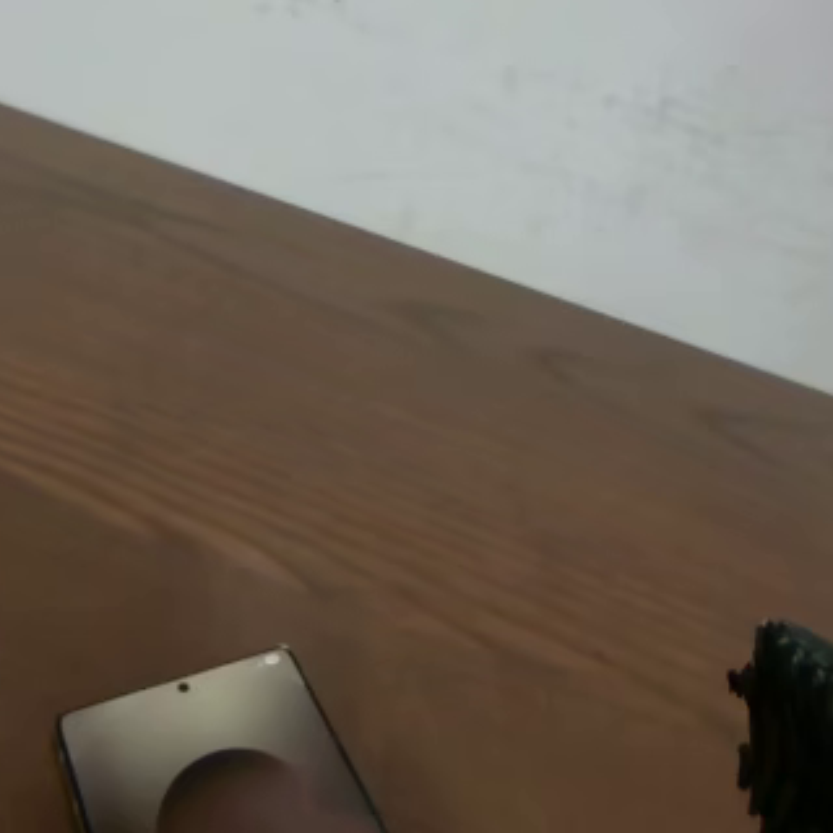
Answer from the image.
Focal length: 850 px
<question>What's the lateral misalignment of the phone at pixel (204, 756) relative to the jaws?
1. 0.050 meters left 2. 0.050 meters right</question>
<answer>1</answer>
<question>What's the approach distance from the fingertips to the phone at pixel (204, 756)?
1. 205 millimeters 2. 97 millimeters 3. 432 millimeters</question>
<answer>2</answer>
